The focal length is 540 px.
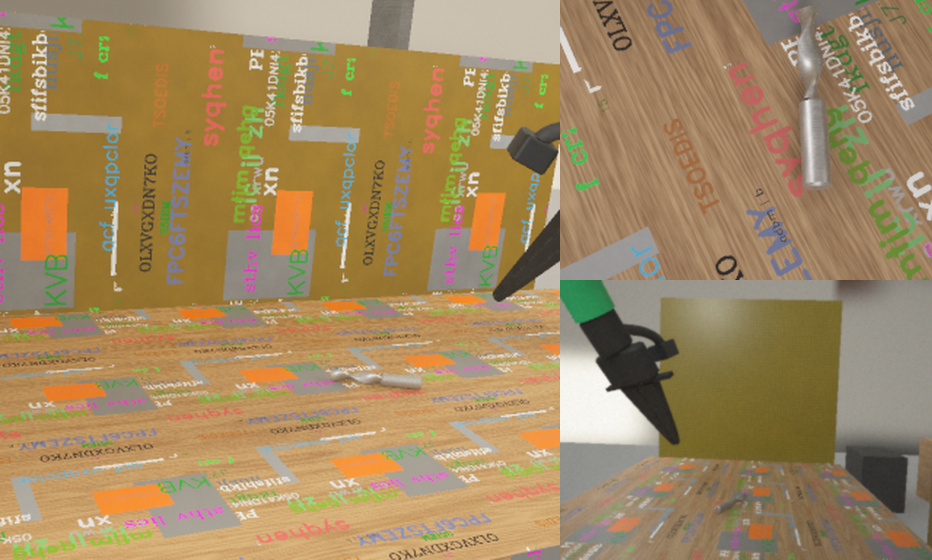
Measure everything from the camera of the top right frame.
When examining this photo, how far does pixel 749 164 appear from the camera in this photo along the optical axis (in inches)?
9.34

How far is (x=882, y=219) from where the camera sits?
0.24 metres

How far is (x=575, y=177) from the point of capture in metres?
0.23

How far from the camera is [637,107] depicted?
0.777ft

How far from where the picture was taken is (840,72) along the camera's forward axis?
10.08 inches

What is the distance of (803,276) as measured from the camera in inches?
8.96

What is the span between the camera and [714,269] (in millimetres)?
223

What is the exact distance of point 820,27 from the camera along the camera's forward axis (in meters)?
0.26
